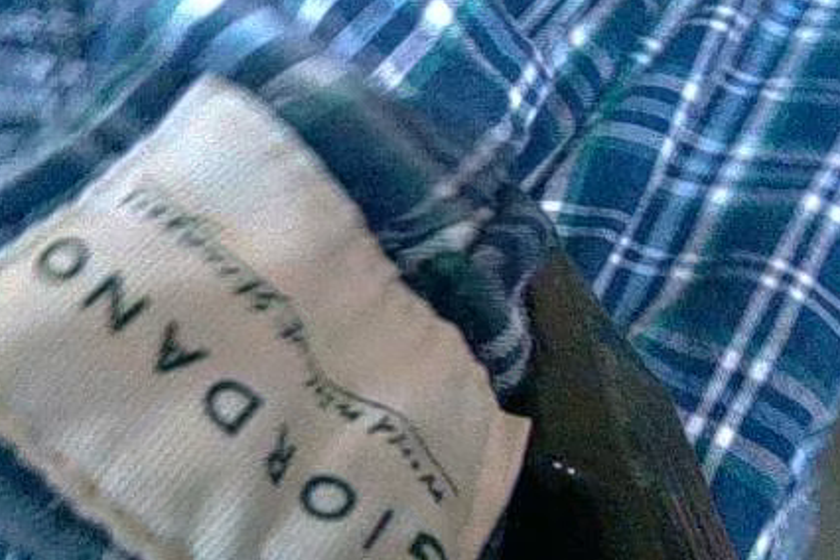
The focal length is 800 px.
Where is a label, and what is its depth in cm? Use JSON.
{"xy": [213, 363], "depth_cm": 6.0}
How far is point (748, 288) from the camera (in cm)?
9.9
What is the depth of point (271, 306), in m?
0.06
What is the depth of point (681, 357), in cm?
9.9
